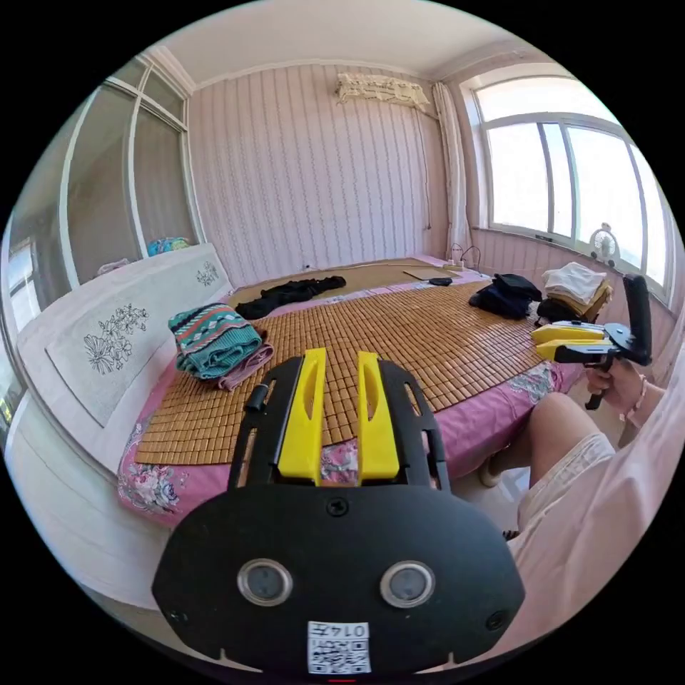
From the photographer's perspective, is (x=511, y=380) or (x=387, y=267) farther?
(x=387, y=267)

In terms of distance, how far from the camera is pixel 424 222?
199.2 cm

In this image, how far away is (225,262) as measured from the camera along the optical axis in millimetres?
1690

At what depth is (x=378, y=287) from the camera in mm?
1307

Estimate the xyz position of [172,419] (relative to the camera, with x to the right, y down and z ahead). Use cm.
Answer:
(-56.5, 23.0, 47.9)

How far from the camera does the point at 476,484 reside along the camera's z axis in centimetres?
65.2

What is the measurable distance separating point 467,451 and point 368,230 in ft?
7.022

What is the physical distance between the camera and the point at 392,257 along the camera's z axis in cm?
214.5

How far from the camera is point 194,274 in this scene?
1.162 meters

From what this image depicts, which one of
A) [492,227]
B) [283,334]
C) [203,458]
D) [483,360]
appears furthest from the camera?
[492,227]

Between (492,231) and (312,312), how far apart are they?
221.6cm

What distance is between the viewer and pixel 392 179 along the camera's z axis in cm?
163.4

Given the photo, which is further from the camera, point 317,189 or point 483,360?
point 317,189

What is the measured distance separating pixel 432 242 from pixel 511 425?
2389 millimetres

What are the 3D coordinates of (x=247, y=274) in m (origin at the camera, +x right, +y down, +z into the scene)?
(-1.008, -0.764, 1.829)

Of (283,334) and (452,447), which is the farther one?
(283,334)

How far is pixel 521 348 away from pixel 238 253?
89.09 inches

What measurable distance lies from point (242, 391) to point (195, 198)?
2.024 meters

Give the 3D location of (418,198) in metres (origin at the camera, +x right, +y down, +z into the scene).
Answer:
(0.820, -1.711, 1.804)

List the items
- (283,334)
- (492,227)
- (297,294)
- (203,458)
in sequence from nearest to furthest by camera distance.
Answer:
(203,458) < (283,334) < (297,294) < (492,227)

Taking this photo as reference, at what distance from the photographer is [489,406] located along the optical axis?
1.412ft

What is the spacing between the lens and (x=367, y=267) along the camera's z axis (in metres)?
1.835

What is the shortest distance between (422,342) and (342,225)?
5.538ft
